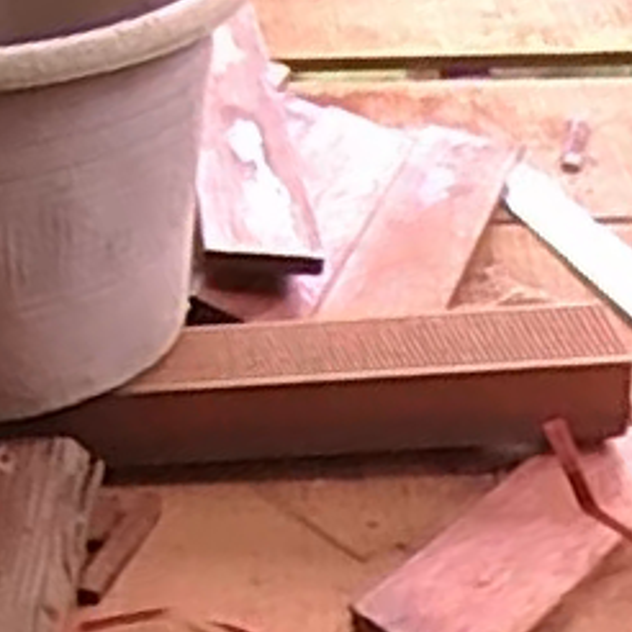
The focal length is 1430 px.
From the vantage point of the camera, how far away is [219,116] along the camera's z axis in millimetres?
906

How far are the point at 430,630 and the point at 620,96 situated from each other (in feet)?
1.88

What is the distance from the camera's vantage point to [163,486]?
711 millimetres

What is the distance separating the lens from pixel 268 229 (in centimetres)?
79.2

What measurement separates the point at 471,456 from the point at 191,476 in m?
0.14

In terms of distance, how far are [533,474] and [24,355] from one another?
25.4cm

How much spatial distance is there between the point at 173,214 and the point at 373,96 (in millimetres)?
436

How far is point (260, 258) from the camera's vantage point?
777mm

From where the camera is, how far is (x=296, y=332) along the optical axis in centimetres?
73.5

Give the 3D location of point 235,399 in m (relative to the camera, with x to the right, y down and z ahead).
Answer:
(-0.040, 0.041, 0.697)

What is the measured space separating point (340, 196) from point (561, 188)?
0.549 ft

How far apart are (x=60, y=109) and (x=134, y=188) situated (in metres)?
0.07

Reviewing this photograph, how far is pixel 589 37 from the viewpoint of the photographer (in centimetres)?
115.4

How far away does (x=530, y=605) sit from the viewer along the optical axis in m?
0.64

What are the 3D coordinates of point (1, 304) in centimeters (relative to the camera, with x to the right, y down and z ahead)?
(-13.9, -0.5, 62.3)

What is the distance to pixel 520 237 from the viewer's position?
2.951 ft

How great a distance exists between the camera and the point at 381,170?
0.92 m

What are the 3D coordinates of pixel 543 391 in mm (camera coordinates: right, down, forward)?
(111, 37, 709)
